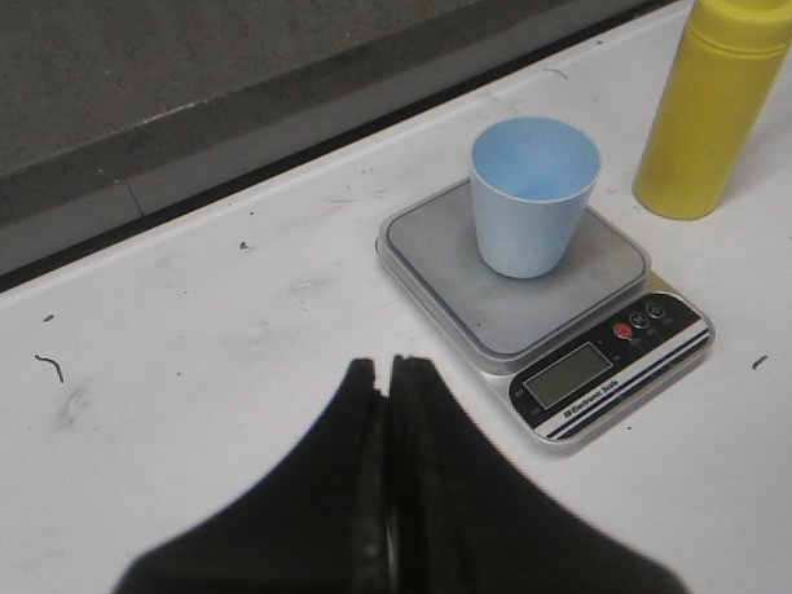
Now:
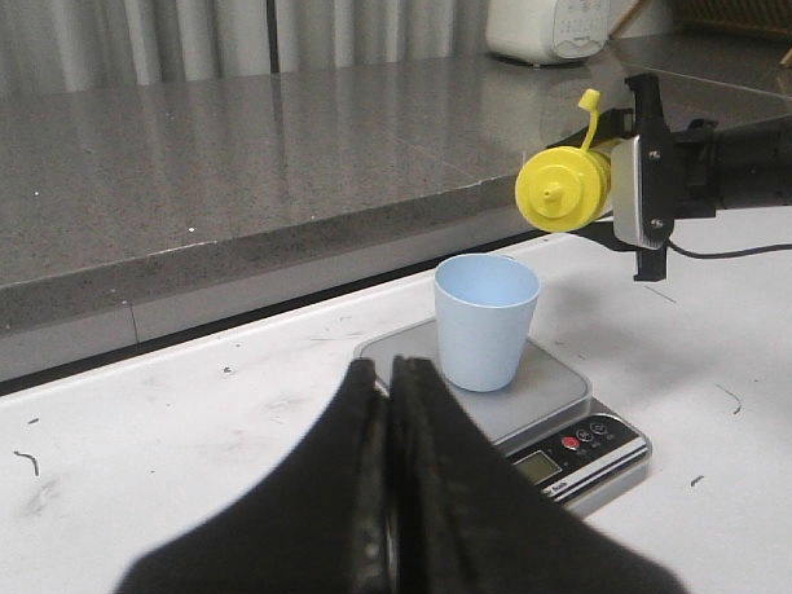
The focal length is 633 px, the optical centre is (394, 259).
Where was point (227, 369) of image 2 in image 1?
[243, 244]
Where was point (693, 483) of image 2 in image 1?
[755, 365]
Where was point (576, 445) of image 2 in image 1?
[629, 334]
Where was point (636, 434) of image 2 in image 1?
[697, 315]
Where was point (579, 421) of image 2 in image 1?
[633, 302]
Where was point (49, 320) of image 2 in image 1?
[38, 210]
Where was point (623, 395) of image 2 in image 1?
[683, 256]
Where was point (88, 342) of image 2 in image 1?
[88, 224]
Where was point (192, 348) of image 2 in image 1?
[202, 219]
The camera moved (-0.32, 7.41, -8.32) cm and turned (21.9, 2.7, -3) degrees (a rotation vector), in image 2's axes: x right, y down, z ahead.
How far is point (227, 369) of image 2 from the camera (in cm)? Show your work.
In image 1: (243, 244)
Lens distortion: small
With the camera's turn undone = (243, 244) rotated by (-21.9, -2.7, 3) degrees = (194, 488)
Parallax in y = 488 - 369 = 119 px
Pixels from centre = 488 - 259 = 229 px
Depth = (focal length * move down - pixels from centre * move ahead) / parallax = (633 * 7.41 - 229 * (-8.32)) / 119 = (4690.53 - (-1905.28)) / 119 = 6595.81 / 119 = 55.4 cm
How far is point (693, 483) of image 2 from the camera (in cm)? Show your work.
In image 1: (755, 365)
Lens distortion: small
With the camera's turn undone = (755, 365) rotated by (-21.9, -2.7, 3) degrees = (756, 660)
Parallax in y = 660 - 483 = 177 px
Pixels from centre = 660 - 259 = 401 px
Depth = (focal length * move down - pixels from centre * move ahead) / parallax = (633 * 7.41 - 401 * (-8.32)) / 177 = (4690.53 - (-3336.32)) / 177 = 8026.85 / 177 = 45.3 cm
